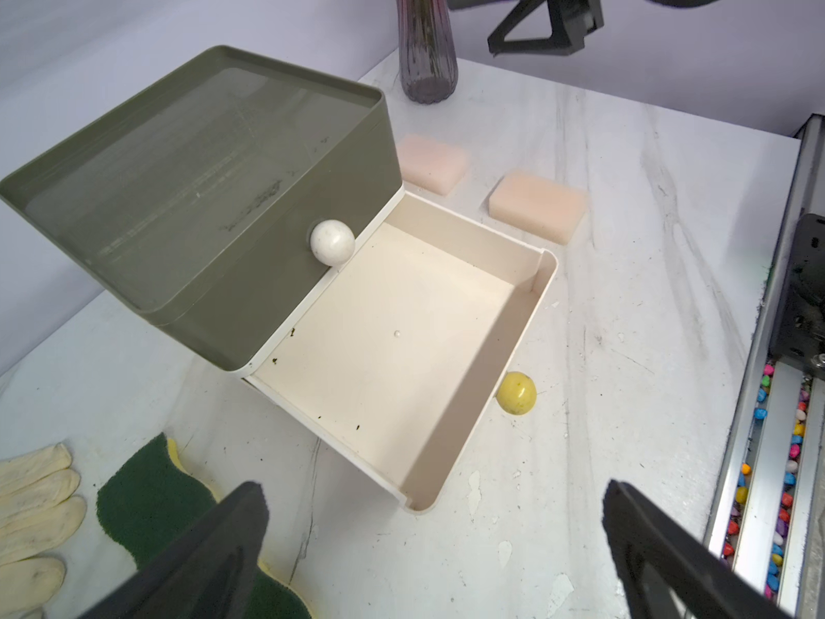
If I add a logo on one half, which half keeps it off the green sponge, left or right?
A) left
B) right

B

Which direction, left or right from the camera's perspective, does the white ball knob travel if someone pushes it directly away from the green sponge?
A) right
B) left

A

Rotating the picture 90 degrees counterclockwise, which would sit farther left, the green sponge or the white ball knob?
A) the white ball knob
B) the green sponge

A

Gripper's trailing side when heading for the white ball knob, camera view: left or right?
A) right
B) left

A

